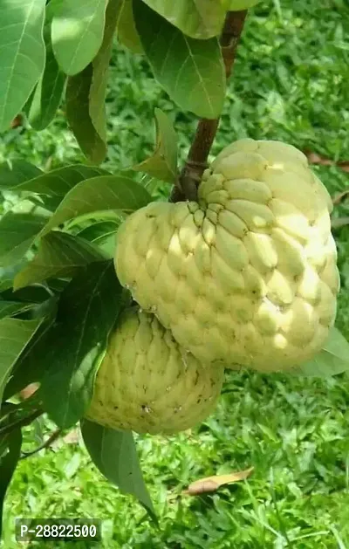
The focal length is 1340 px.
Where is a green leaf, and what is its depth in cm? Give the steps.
Pixel: (79, 341)
Edge pixels: (57, 423), (102, 263)
Size in the image = √((102 - 57)² + (423 - 263)²) = 166 px
Physical size ≈ 8.0 cm
Distance from the camera = focal length × physical size / size in the image = 1340 × 8.0 / 166 = 64.6 cm
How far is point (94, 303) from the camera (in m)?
0.65
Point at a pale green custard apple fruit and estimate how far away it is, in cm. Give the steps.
Pixel: (239, 259)
Edge pixels: (199, 359), (286, 144)
Size in the image = √((286 - 199)² + (359 - 144)²) = 232 px
Physical size ≈ 10.1 cm
Distance from the camera = focal length × physical size / size in the image = 1340 × 10.1 / 232 = 58.3 cm
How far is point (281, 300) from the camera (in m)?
0.58
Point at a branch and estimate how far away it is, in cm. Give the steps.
Pixel: (208, 125)
Edge pixels: (181, 200), (239, 11)
Size in the image = √((239 - 181)² + (200 - 11)²) = 198 px
Physical size ≈ 9.2 cm
Distance from the camera = focal length × physical size / size in the image = 1340 × 9.2 / 198 = 62.3 cm
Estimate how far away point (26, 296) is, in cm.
70.0
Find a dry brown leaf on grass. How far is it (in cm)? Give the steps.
Pixel: (215, 482)
Edge pixels: (182, 492), (252, 470)
Size in the image = √((252 - 182)² + (492 - 470)²) = 73 px
Physical size ≈ 6.3 cm
Distance from the camera = focal length × physical size / size in the image = 1340 × 6.3 / 73 = 115.6 cm
